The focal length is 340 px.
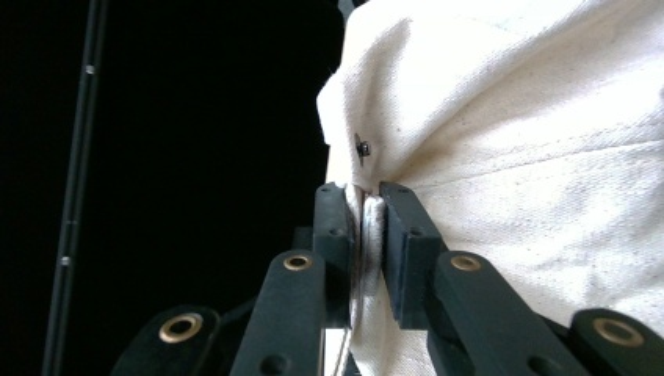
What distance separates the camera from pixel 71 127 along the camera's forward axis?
2.952ft

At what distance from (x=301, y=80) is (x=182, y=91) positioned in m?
0.42

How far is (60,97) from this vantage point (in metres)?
0.88

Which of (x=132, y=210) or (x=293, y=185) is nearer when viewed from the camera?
(x=132, y=210)

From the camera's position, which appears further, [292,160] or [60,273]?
[292,160]

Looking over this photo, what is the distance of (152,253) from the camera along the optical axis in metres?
1.03

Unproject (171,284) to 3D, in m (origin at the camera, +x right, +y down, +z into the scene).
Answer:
(-0.503, 0.302, 1.070)

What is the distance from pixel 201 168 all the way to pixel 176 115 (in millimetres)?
178

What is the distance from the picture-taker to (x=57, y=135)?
0.88 m

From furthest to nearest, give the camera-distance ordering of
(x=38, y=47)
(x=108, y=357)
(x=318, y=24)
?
(x=318, y=24), (x=108, y=357), (x=38, y=47)

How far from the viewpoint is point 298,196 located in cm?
128.6

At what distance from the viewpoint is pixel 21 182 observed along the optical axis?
851 millimetres

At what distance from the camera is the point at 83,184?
920 mm

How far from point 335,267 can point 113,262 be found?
3.627 feet

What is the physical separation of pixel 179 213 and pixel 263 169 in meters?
0.31

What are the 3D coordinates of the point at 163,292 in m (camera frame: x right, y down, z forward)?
(-0.522, 0.323, 1.058)

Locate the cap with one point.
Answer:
(508, 157)

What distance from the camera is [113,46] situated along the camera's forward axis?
0.94 metres
